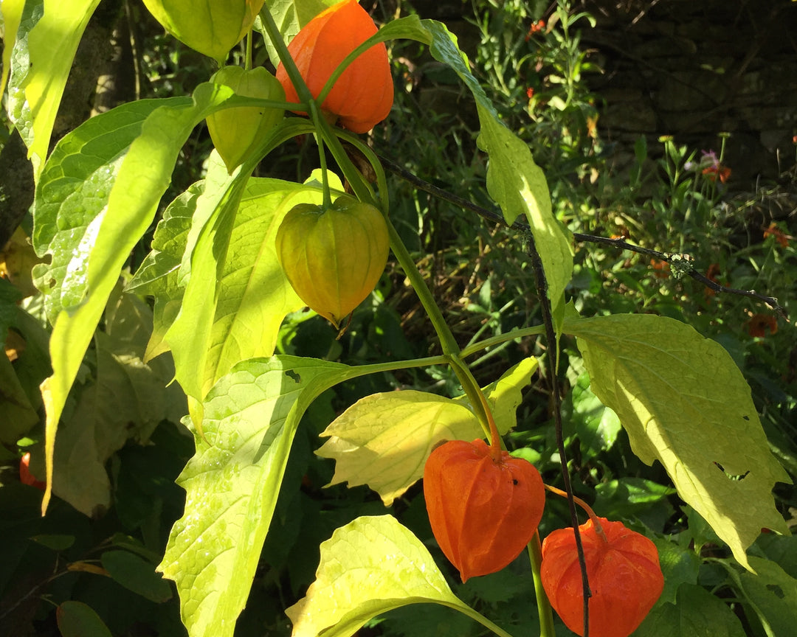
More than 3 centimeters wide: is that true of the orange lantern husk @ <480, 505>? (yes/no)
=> yes
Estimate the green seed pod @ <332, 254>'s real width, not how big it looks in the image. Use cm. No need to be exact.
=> around 4 centimeters
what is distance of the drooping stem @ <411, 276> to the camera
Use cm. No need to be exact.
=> around 46 centimeters
